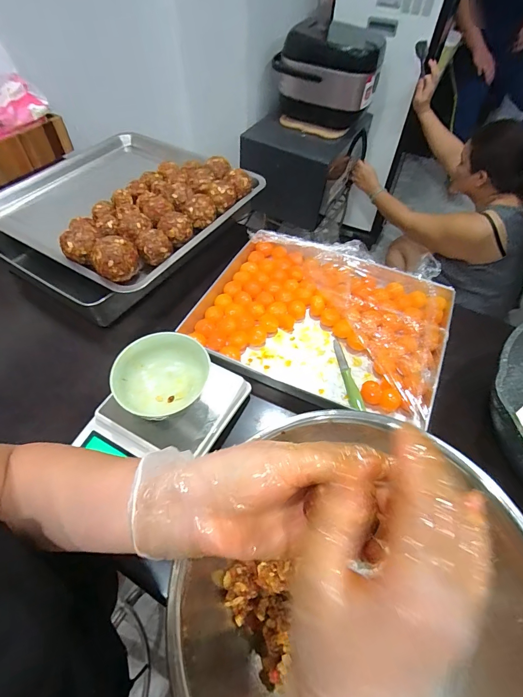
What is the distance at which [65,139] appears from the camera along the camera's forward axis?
3.093 feet

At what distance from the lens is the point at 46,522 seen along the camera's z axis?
10.70 inches

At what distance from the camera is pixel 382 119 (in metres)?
1.425

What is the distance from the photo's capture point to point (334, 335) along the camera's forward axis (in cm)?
57.1

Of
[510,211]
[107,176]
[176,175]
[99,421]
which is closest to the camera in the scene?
[99,421]

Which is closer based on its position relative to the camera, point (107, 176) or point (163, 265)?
point (163, 265)

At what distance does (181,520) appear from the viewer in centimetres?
21.3

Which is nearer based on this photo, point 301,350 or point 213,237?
point 301,350

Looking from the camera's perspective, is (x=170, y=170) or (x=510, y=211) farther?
(x=510, y=211)

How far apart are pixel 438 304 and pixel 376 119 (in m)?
1.213

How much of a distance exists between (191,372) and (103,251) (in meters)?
0.225

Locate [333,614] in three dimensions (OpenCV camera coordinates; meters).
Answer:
(0.032, 0.118, 0.155)

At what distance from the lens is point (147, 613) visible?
93.7cm

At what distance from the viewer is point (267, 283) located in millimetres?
616

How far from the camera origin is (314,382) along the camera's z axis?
20.32 inches

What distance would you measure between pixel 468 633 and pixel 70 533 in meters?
0.255

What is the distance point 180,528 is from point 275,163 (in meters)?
1.212

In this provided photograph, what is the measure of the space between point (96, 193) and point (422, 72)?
126.4 cm

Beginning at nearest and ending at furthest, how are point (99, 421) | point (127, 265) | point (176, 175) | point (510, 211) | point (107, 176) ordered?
point (99, 421) < point (127, 265) < point (176, 175) < point (107, 176) < point (510, 211)

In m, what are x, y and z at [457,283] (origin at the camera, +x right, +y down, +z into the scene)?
(0.739, -0.243, 1.320)

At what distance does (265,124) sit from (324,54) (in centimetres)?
28.5

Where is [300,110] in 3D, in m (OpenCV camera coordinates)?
(0.140, -0.856, 1.263)

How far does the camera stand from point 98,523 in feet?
0.797
